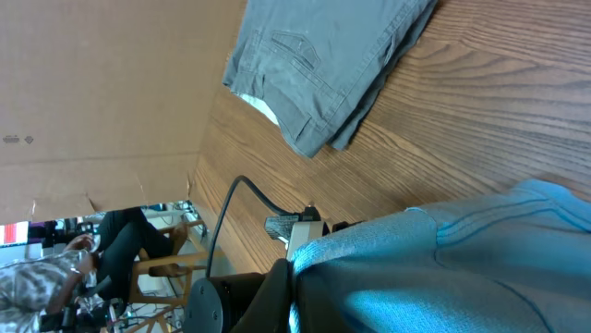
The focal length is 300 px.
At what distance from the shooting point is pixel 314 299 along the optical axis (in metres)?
0.066

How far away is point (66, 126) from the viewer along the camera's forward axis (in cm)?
59.8

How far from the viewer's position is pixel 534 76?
29.2cm

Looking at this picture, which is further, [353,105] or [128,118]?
[128,118]

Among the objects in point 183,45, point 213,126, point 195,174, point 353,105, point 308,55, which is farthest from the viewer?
point 195,174

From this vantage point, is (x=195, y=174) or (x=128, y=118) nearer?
(x=128, y=118)

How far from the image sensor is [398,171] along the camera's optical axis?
393mm

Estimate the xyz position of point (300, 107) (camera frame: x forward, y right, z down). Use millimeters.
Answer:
(434, 11, -83)

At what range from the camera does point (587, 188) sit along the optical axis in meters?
0.262

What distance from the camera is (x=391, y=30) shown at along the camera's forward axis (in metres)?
0.341

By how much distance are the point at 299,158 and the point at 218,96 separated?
1.104ft

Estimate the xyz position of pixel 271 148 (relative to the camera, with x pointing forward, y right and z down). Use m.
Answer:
(0.592, -0.043, -0.033)

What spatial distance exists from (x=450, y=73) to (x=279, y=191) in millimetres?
342

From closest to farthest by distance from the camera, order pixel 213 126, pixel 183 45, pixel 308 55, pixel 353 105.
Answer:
pixel 353 105 → pixel 308 55 → pixel 183 45 → pixel 213 126

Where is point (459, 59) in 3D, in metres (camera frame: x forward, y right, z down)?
(0.342, 0.192, -0.121)

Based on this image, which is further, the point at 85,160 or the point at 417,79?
the point at 85,160

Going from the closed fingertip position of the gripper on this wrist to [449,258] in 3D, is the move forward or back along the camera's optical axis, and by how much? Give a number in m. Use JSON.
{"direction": "forward", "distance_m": 0.119}

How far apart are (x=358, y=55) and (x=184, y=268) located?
7.132 feet

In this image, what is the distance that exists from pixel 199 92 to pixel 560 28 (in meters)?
0.648

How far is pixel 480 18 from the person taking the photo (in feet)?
1.076

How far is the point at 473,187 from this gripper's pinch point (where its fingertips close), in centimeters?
30.6

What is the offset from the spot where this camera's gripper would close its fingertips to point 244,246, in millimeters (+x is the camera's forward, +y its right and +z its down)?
(556, -106, 142)

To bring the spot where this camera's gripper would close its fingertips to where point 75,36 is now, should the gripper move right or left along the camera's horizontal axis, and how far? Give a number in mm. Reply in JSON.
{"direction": "left", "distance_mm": 385}

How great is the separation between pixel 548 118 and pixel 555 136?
0.018 metres

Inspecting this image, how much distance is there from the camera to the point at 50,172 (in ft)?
2.060

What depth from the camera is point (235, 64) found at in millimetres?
550

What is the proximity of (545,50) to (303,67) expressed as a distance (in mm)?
278
